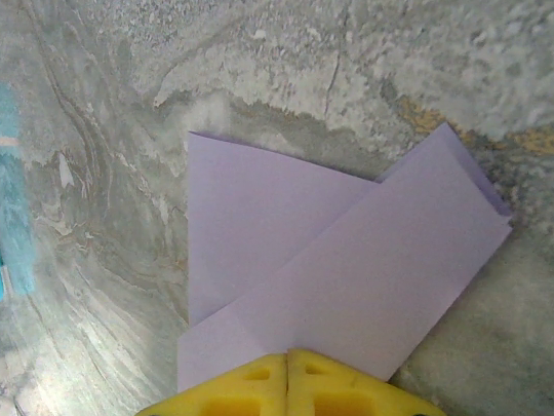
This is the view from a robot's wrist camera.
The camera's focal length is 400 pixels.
Which is at a greater distance from the camera, the surface at 371,316 or the surface at 108,388? -> The surface at 108,388.
Which is at a greater distance from the camera, the surface at 20,25 or the surface at 395,378? -> The surface at 20,25.
Which is at a greater distance from the camera, the surface at 12,241 or the surface at 441,187? -> The surface at 12,241.
More than 130 millimeters between the camera and the surface at 395,320? -> No.
The surface at 395,378 is how far from the surface at 108,388? -> 200 millimeters.
